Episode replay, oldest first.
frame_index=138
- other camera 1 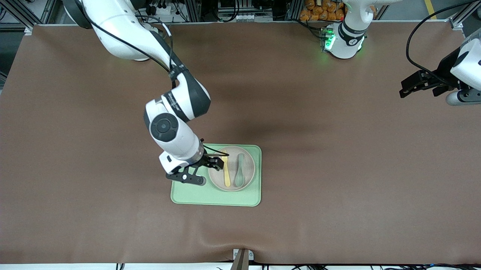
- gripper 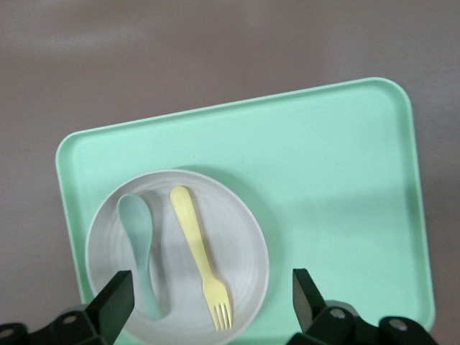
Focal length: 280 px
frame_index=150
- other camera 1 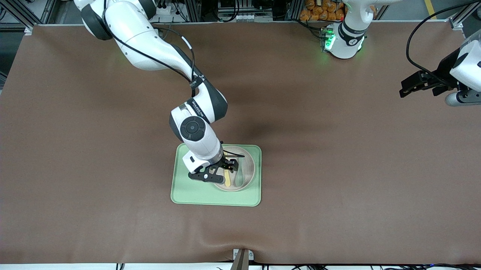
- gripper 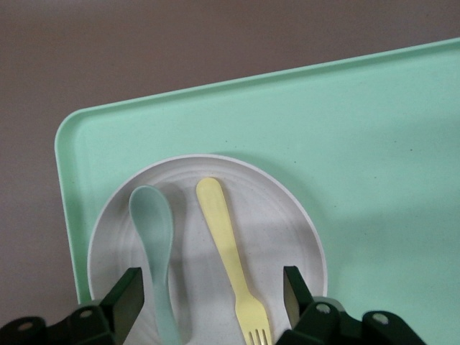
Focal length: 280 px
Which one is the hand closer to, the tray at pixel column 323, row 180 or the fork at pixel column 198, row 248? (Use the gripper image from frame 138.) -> The fork.
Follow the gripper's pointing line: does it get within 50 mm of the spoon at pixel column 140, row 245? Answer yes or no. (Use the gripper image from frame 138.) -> No.
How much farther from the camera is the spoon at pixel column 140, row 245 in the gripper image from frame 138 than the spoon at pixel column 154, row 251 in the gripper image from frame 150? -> 66 mm.
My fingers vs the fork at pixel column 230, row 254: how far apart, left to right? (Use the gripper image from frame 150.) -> 10 mm to the right.
